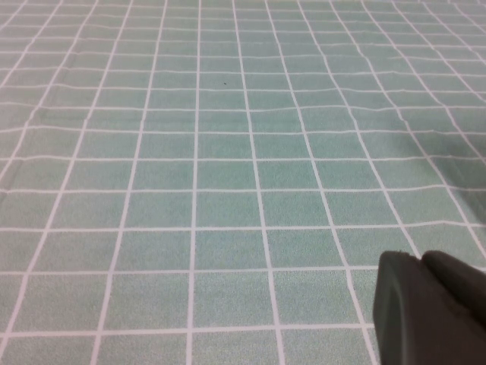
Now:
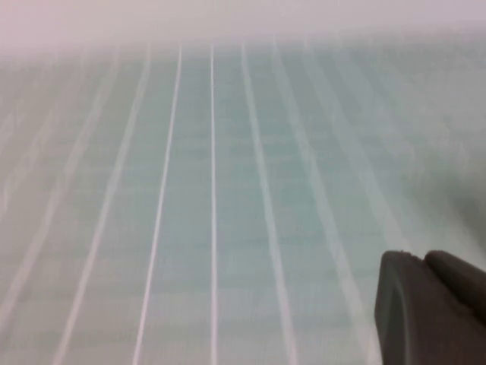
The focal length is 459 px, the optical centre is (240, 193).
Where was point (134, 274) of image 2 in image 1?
[114, 186]
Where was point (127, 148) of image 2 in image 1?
[110, 57]
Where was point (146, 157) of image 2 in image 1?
[129, 68]
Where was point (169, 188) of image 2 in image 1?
[153, 101]
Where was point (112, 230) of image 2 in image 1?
[91, 141]
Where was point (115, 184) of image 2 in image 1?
[95, 93]
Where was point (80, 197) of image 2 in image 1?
[58, 104]
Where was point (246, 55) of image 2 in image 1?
out of view
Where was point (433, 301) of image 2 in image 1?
on the gripper
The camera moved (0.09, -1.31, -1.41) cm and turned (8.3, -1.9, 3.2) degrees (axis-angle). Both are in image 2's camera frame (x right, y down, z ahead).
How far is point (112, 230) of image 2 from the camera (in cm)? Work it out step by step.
In image 1: (91, 141)
Lens distortion: small
With the camera's turn undone = (91, 141) rotated by (-8.3, 1.9, -3.2) degrees = (108, 216)
Disparity in y = 216 - 230 = -14 px
Pixels from centre = 216 - 193 = 23 px
Depth = (focal length · move down - pixels from centre · move ahead) / disparity = (459 · (-1.31) - 23 · (-1.41)) / (-14) = (-601.29 - (-32.43)) / (-14) = -568.86 / (-14) = 40.6 cm
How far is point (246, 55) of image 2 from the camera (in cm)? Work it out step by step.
In image 1: out of view, so can't triangulate
Depth by eye ≈ 75.3 cm
